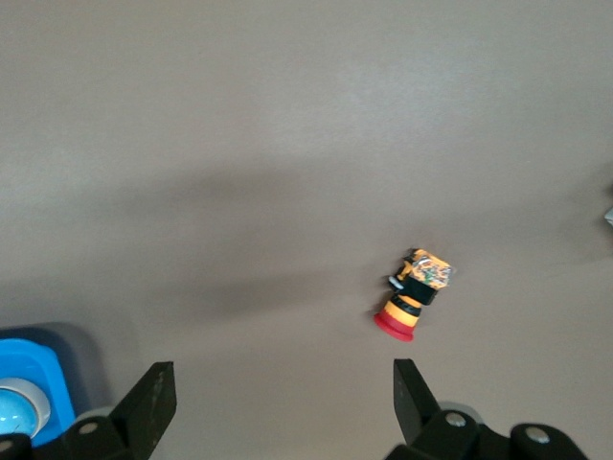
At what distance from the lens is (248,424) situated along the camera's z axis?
1.205ft

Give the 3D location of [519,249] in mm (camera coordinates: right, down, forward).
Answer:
(189, 16, 329)

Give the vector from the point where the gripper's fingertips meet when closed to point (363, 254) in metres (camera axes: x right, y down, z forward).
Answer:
(0.059, -0.039, 0.165)

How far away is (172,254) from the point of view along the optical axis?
1.071ft

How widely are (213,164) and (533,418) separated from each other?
39.6 centimetres

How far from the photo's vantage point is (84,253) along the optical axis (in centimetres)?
32.5

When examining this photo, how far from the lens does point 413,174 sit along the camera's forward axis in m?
0.313

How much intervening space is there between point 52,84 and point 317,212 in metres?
0.237

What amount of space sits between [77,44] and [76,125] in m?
0.061

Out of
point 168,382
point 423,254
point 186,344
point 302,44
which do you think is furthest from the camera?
point 186,344

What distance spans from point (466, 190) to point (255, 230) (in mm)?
185

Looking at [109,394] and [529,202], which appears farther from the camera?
[109,394]

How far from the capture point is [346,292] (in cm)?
33.6

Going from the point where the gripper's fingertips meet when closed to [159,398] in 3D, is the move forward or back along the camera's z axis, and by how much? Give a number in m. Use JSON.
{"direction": "back", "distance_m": 0.031}

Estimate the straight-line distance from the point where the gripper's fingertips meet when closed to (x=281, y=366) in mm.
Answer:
202

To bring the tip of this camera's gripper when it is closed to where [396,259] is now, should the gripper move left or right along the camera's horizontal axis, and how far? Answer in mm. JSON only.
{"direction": "right", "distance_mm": 88}

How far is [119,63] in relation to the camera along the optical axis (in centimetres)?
29.0

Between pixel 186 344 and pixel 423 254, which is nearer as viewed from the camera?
pixel 423 254

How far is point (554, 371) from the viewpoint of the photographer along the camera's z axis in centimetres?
35.7

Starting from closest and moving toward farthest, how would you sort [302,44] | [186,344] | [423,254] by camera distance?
[302,44], [423,254], [186,344]

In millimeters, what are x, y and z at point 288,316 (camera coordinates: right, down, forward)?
(-18, 78, 341)

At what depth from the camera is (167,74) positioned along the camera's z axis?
29.3cm

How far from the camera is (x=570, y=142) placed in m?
0.308

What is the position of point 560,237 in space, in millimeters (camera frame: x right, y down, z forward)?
(224, 5, 327)

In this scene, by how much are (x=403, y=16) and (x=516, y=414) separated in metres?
0.385

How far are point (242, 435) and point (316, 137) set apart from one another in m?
0.299
